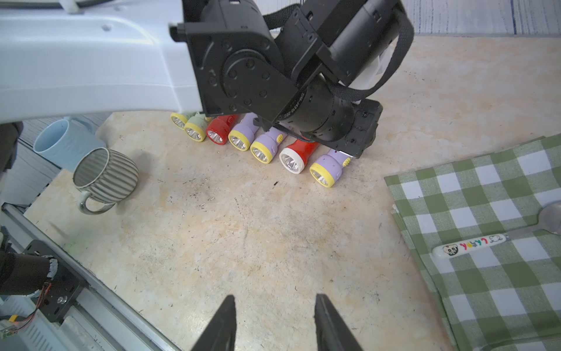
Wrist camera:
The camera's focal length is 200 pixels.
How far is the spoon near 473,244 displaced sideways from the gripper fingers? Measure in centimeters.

23.0 right

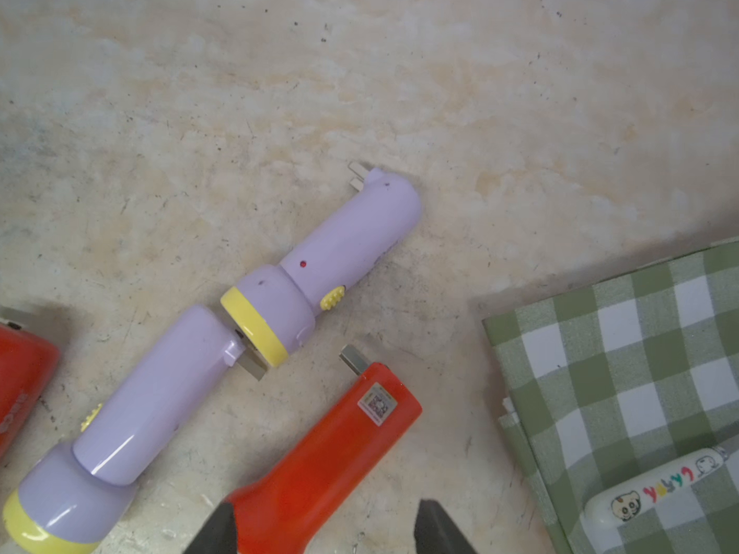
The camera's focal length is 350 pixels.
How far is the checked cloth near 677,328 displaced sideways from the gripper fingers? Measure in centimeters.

19.0 right

